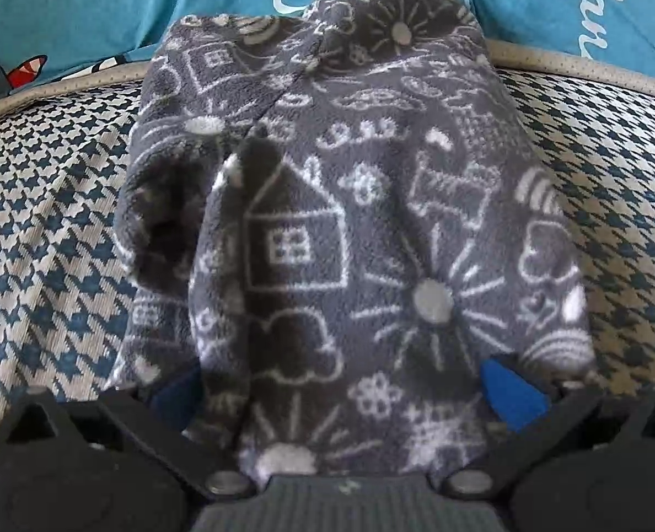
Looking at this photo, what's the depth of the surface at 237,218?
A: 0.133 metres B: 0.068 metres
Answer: A: 0.133 metres
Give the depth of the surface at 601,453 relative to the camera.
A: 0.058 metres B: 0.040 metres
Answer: A: 0.058 metres
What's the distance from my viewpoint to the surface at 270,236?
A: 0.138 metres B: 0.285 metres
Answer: A: 0.138 metres
